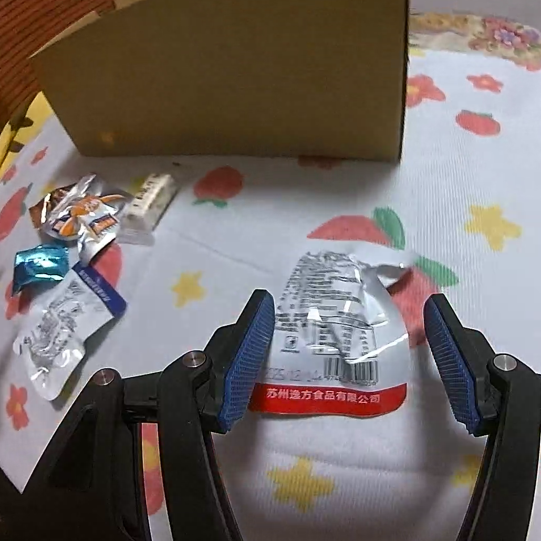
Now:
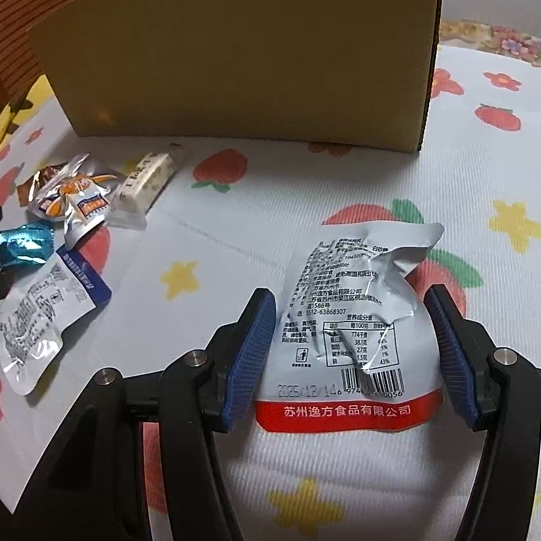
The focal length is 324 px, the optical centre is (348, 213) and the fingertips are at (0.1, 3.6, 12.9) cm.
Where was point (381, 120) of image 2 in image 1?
[362, 135]
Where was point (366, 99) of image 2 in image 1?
[346, 117]
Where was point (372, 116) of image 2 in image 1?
[353, 132]
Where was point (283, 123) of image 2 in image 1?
[274, 140]
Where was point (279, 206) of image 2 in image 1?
[273, 218]
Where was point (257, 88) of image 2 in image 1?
[247, 111]
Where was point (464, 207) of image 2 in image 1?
[442, 212]
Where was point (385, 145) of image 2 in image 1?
[367, 156]
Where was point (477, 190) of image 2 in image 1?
[455, 195]
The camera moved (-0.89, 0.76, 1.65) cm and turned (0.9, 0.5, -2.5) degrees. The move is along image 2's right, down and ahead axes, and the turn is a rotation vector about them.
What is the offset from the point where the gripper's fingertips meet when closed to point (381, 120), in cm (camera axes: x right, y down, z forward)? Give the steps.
Match in image 1: (362, 135)
Lens distortion: small
With the camera's turn undone = (362, 135) rotated by (-0.9, -0.5, 2.5) degrees = (362, 141)
Disparity in y = 141 - 120 = 21 px
Pixels from centre = 141 - 213 = -72 px
Depth = (focal length · move down - pixels from centre · move ahead) / disparity = (324 · 0.76 - (-72) · 1.65) / 21 = (246.24 - (-118.8)) / 21 = 365.04 / 21 = 17.4 cm
Right of the camera ≈ 1.8 cm
Down from the camera ≈ -5.2 cm
Offset = (right, down, depth) - fingertips = (1.8, -5.2, 17.4) - (0.1, 3.6, 12.9) = (1.7, -8.8, 4.5) cm
Between the fingers? no
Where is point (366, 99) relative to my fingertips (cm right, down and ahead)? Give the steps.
Match in image 1: (346, 117)
Lens distortion: too large to triangulate
Estimated depth ≈ 15.6 cm
Right of the camera ≈ 0.9 cm
Down from the camera ≈ -5.8 cm
Offset = (right, down, depth) - fingertips = (0.9, -5.8, 15.6) - (0.1, 3.6, 12.9) = (0.8, -9.4, 2.7) cm
Between the fingers? no
